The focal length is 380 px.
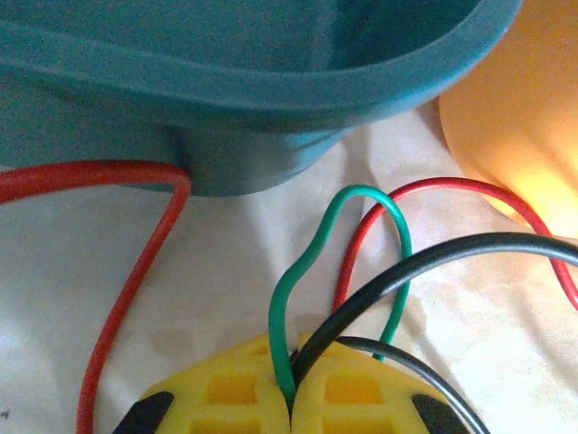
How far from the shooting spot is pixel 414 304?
0.362 ft

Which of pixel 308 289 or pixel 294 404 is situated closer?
pixel 294 404

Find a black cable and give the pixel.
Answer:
[437, 253]

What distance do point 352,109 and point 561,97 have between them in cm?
6.5

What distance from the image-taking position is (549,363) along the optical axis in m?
0.116

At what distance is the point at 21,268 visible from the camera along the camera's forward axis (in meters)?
0.088

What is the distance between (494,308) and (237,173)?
3.63 inches

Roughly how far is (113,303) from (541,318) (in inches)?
5.06

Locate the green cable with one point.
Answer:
(277,319)

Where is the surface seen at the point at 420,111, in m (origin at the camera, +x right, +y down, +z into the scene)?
(0.046, -0.037, 0.131)

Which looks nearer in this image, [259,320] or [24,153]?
[24,153]

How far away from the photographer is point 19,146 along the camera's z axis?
0.072m

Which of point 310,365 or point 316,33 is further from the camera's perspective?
point 316,33

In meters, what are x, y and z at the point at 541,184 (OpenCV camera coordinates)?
(0.067, -0.009, 0.098)

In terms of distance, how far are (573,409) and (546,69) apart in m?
0.102

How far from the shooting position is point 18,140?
69 millimetres

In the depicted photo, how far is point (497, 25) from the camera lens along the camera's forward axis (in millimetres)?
53

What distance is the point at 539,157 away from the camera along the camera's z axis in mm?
92

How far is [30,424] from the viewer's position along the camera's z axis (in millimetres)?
80
